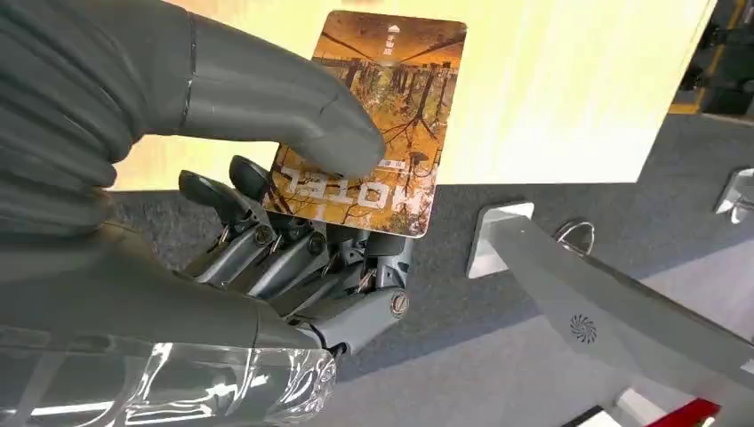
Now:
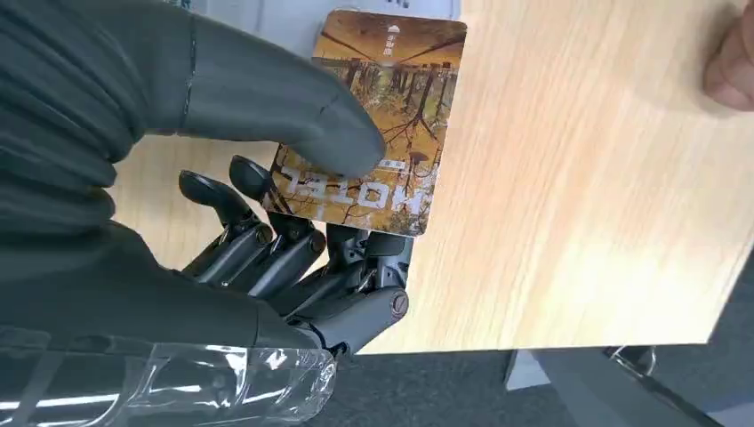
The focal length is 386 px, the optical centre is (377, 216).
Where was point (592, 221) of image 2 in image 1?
[549, 57]
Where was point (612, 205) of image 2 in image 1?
[565, 43]
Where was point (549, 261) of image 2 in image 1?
[514, 94]
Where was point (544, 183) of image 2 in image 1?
[510, 17]
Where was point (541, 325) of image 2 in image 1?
[509, 155]
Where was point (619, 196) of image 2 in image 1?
[571, 33]
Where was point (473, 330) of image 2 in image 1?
[454, 157]
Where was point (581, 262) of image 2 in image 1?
[539, 97]
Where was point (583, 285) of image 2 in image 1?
[542, 119]
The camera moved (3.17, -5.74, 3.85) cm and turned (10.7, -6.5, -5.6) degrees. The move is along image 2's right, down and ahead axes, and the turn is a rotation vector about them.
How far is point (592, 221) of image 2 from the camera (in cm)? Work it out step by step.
Same point in image 1: (549, 57)
Lens distortion: small
With the camera's turn undone = (549, 57) rotated by (-10.7, 6.5, 5.6) degrees = (605, 149)
Shift in y = 149 - 221 = -72 px
Pixels from centre = 149 - 216 = -67 px
Depth = (focal length * move down - pixels from centre * move ahead) / shift = (386 * (-5.74) - (-67) * 3.85) / (-72) = (-2215.64 - (-257.95)) / (-72) = -1957.69 / (-72) = 27.2 cm
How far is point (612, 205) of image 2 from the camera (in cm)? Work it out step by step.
Same point in image 1: (565, 43)
Lens distortion: small
With the camera's turn undone = (565, 43) rotated by (-10.7, 6.5, 5.6) degrees = (622, 136)
Shift in y = 136 - 205 = -69 px
Pixels from centre = 136 - 216 = -80 px
Depth = (focal length * move down - pixels from centre * move ahead) / shift = (386 * (-5.74) - (-80) * 3.85) / (-69) = (-2215.64 - (-308)) / (-69) = -1907.64 / (-69) = 27.6 cm
